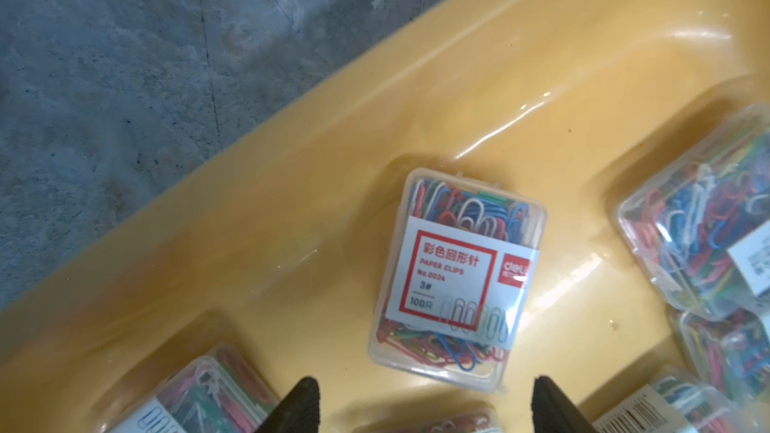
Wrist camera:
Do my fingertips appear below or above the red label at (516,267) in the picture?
below
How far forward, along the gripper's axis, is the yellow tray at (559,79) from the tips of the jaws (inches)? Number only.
2.8
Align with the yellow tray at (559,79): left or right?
right
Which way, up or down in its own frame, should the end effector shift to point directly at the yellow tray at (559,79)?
up
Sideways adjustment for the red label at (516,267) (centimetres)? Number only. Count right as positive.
3.3
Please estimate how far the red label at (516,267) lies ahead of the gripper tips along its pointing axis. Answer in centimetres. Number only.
3.0
